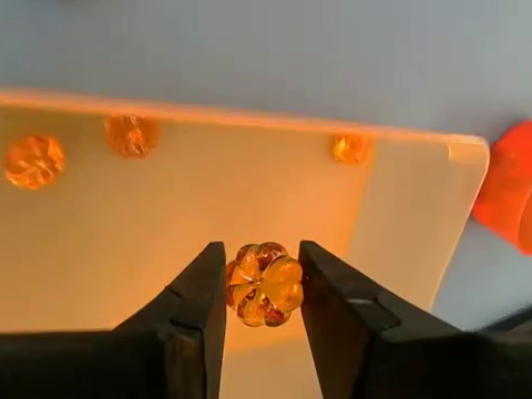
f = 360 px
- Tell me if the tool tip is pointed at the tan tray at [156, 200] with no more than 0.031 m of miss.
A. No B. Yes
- A.
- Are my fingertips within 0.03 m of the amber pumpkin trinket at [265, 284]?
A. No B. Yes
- B.
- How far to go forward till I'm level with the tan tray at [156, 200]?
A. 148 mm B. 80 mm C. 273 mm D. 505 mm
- B.
